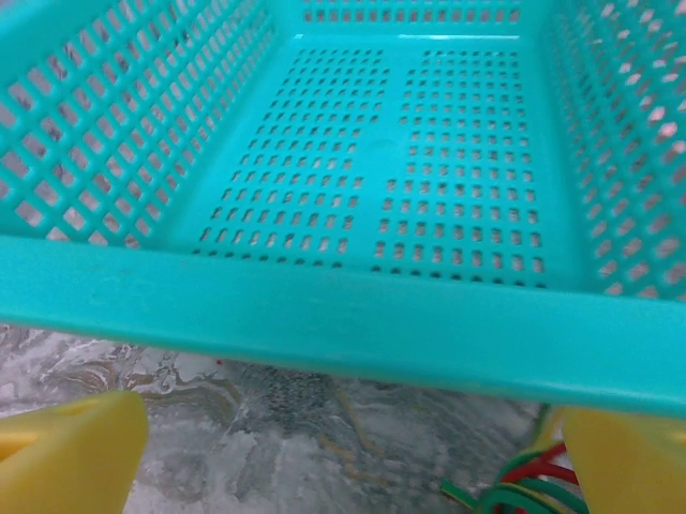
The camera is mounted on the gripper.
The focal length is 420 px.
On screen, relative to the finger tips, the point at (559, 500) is lower.
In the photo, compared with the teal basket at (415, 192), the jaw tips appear lower.
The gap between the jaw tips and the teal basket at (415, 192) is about 15.1 centimeters.
